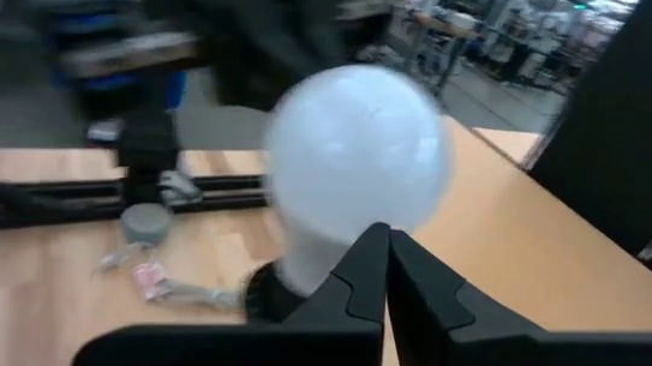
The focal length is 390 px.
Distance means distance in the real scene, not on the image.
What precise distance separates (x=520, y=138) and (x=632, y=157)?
0.744m

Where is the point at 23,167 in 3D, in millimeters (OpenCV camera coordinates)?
(-466, -25, 623)

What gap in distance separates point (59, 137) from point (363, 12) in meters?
2.124

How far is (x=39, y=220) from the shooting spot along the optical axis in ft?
1.782

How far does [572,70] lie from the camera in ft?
17.582

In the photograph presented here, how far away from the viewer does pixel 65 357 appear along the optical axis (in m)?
0.430

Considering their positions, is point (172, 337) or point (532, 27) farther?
point (532, 27)

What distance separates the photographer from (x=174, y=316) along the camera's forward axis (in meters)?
0.503

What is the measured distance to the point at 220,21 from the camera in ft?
0.553

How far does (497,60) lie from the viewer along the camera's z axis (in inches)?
231.96

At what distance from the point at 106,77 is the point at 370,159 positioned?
0.129 meters

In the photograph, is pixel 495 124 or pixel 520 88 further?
pixel 520 88

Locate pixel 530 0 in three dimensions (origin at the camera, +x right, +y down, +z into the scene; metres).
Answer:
(2.966, -2.652, 5.371)

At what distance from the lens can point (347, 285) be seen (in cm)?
7.0

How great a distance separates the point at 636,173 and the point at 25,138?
7.883 ft

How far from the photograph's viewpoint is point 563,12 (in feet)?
17.121

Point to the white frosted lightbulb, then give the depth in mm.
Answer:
[359, 162], 109 mm

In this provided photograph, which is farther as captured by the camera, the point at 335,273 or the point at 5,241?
the point at 5,241
